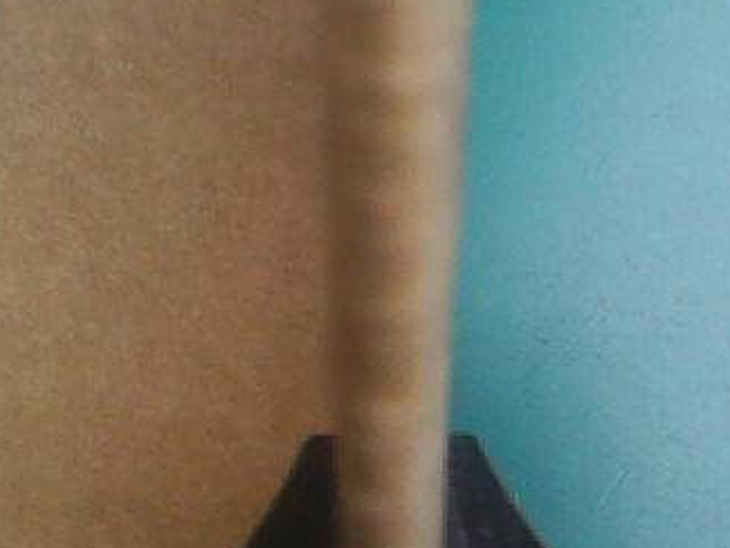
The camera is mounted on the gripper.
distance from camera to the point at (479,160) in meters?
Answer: ~0.404 meters
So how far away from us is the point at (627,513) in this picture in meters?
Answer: ~0.362 meters
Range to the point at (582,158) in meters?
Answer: ~0.396 meters
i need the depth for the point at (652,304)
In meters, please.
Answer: ~0.377 meters
